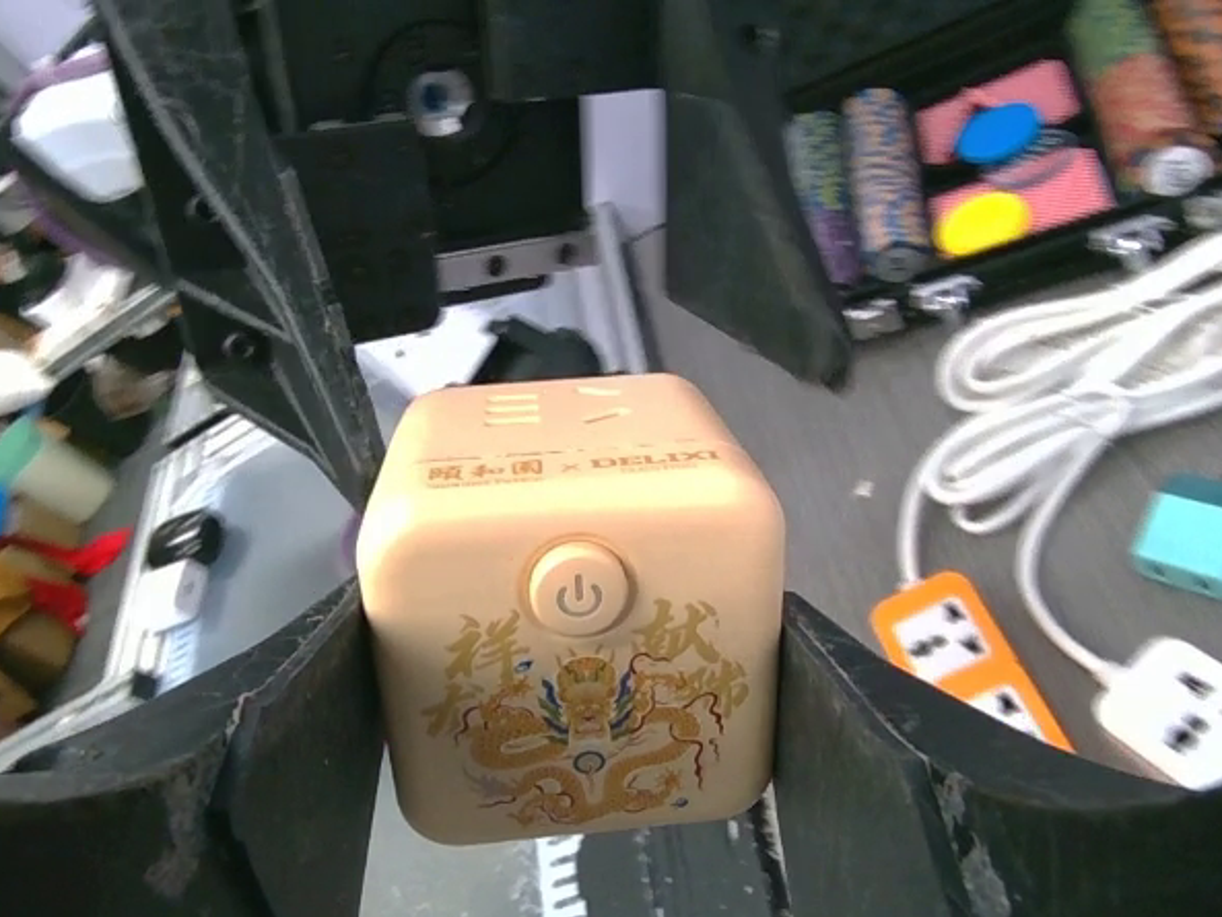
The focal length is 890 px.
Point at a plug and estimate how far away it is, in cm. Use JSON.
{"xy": [1204, 524], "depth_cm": 38.0}
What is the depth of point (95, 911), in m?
0.061
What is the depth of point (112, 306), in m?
1.242
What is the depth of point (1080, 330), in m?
0.458
